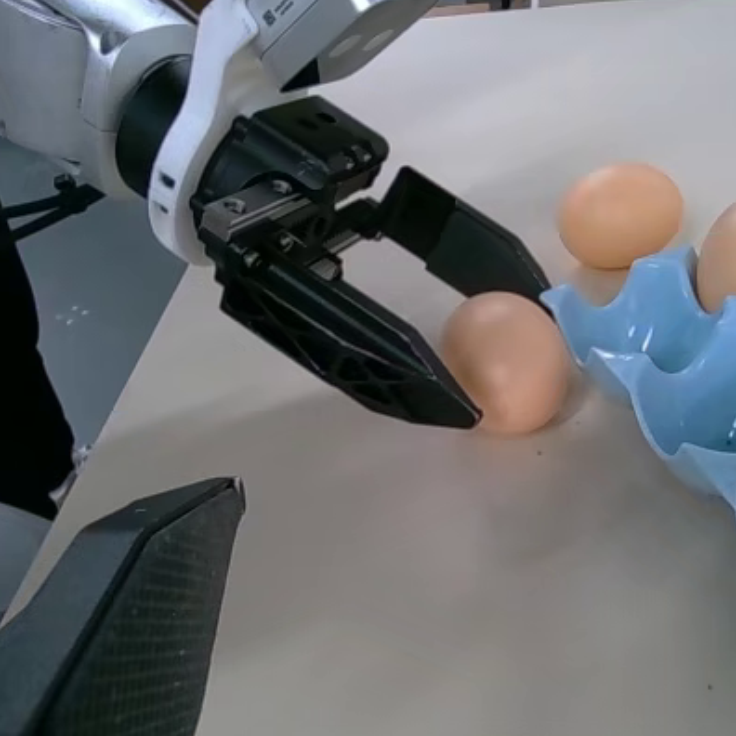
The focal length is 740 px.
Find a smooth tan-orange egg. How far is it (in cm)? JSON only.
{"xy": [621, 212], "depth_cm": 28.5}
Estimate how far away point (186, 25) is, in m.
0.227
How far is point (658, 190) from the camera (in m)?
0.288
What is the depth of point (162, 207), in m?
0.213
